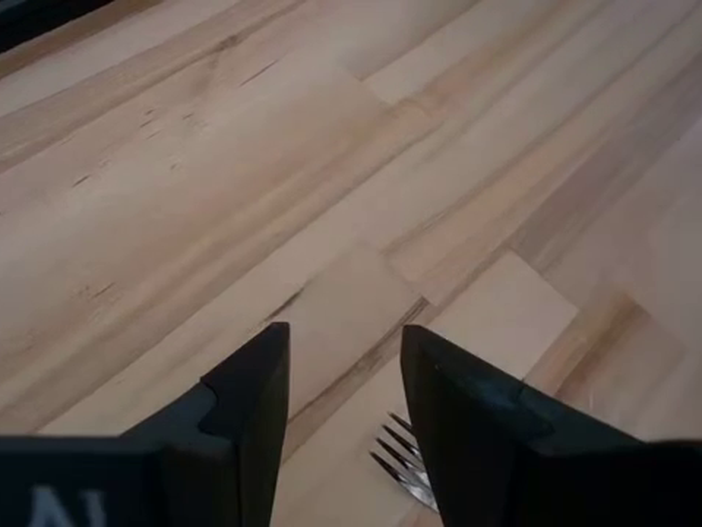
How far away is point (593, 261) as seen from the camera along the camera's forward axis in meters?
0.231

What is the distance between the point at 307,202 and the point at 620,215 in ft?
0.512

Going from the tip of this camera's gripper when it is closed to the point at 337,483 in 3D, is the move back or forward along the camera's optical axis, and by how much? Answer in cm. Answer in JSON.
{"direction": "forward", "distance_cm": 6.1}

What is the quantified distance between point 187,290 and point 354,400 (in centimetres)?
8.0

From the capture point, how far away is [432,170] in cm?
23.7

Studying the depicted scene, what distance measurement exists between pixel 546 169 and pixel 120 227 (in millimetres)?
207

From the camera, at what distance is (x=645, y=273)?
234 millimetres

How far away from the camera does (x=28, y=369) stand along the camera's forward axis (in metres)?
0.164

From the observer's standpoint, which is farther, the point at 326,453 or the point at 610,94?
the point at 610,94

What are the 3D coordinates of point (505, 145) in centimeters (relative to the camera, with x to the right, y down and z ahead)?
(7.9, -6.1, 25.2)

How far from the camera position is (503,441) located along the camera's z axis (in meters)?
0.065

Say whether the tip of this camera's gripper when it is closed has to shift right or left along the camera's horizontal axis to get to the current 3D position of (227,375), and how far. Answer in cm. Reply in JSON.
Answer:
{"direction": "left", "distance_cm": 2.0}

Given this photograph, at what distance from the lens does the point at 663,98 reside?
291 millimetres

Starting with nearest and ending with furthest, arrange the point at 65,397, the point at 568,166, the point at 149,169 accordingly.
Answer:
the point at 65,397 < the point at 149,169 < the point at 568,166

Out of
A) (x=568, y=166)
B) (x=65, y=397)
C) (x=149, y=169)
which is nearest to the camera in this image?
(x=65, y=397)

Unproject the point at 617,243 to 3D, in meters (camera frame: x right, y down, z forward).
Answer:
(0.128, -0.009, 0.239)

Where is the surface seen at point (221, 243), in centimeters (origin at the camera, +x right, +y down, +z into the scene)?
(-5.6, -0.8, 20.0)

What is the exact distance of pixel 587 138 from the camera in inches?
10.43

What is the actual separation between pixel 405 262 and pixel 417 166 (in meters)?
0.053

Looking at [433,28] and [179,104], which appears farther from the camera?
[433,28]

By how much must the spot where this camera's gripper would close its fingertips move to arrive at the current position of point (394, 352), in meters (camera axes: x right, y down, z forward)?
(0.017, 0.016, 0.085)

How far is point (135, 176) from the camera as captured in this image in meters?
0.204

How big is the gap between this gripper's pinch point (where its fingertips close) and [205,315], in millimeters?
96

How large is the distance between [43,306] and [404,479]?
6.02 inches

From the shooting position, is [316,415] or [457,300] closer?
[316,415]

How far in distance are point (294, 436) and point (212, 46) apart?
199 mm

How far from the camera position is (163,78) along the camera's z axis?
0.229m
